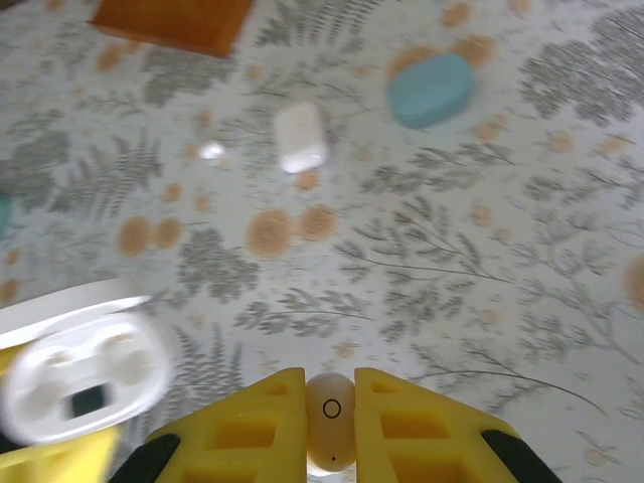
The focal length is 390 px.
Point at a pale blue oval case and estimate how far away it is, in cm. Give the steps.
Pixel: (433, 89)
Endpoints: (391, 107), (473, 75)
Apparent size = √((473 − 391)² + (107 − 75)²) = 88 px
Physical size ≈ 5.9 cm
Depth = focal length × physical size ÷ apparent size = 390 × 5.9 ÷ 88 = 26.1 cm
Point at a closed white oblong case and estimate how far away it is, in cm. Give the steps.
Pixel: (300, 136)
Endpoints: (293, 104), (306, 170)
Apparent size = √((306 − 293)² + (170 − 104)²) = 67 px
Physical size ≈ 5.5 cm
Depth = focal length × physical size ÷ apparent size = 390 × 5.5 ÷ 67 = 32.0 cm
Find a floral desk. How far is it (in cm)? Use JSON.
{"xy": [503, 252], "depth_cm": 25.3}
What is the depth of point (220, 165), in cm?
35.7
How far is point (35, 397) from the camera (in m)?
0.139
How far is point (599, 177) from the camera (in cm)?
24.3
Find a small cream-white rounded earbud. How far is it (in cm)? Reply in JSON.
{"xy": [330, 433], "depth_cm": 8.3}
